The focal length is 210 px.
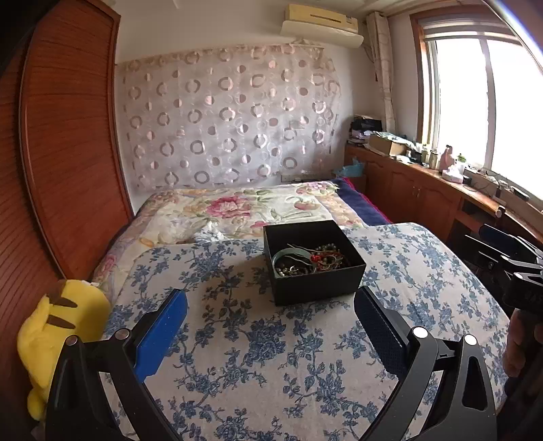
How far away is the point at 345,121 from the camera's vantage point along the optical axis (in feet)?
6.583

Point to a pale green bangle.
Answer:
[293, 259]

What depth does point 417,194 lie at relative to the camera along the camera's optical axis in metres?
1.275

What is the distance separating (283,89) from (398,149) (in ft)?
4.058

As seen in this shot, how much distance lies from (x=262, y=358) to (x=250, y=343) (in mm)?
25

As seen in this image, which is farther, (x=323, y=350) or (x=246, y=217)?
(x=246, y=217)

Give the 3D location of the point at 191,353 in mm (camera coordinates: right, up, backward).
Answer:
(-97, -149, -210)

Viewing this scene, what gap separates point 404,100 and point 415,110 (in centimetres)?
17.9

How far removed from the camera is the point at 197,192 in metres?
1.405

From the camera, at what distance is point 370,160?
1.767m

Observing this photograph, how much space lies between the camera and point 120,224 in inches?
40.23

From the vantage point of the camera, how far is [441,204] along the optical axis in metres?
1.061

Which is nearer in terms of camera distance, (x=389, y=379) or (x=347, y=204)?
(x=389, y=379)

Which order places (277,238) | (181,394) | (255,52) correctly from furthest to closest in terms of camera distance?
(255,52)
(277,238)
(181,394)

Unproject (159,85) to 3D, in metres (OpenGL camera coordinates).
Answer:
(-1.095, 1.428, -1.453)

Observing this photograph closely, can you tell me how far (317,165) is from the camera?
2.191 meters

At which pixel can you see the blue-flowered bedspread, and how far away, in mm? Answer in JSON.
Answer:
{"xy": [237, 356], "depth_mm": 212}

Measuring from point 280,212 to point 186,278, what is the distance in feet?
2.901

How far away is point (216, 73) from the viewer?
153.7 centimetres
